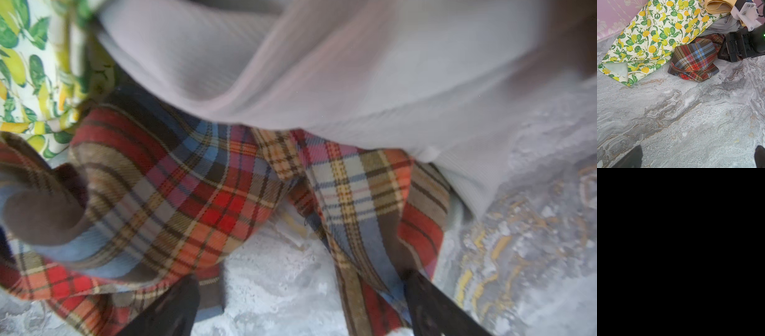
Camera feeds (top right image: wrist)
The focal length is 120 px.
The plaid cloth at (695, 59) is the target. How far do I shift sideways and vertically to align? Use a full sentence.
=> Lining the jaws up with the plaid cloth at (695, 59) requires a translation of 0.4 cm left and 0.2 cm up.
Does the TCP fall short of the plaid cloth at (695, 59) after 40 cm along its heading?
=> no
